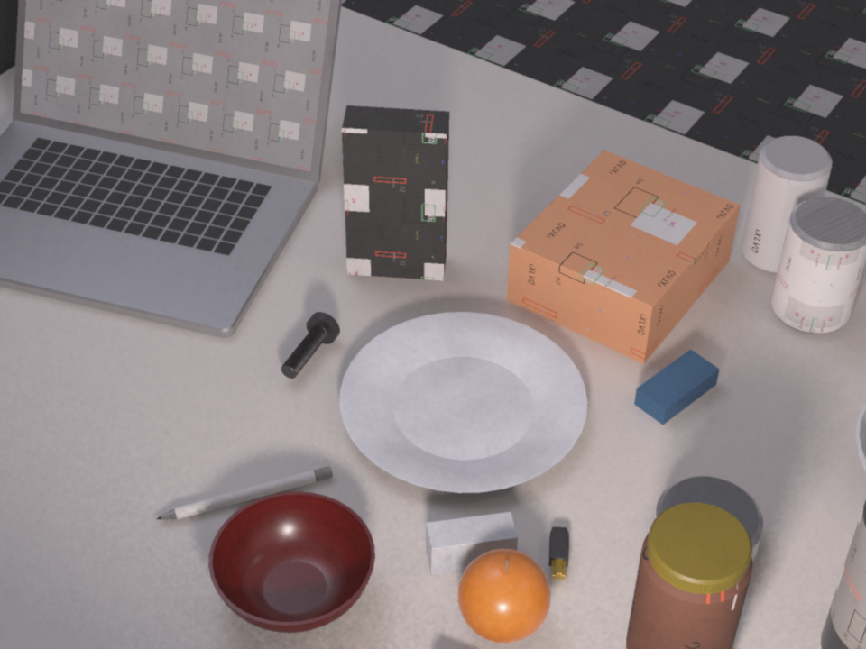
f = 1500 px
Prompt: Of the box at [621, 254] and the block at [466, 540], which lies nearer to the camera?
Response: The block

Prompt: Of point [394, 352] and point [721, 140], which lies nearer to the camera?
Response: Point [394, 352]

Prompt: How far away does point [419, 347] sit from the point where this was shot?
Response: 1.36 metres

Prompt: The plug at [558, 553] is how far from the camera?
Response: 1.20 metres

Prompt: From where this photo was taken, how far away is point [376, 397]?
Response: 1.32 metres

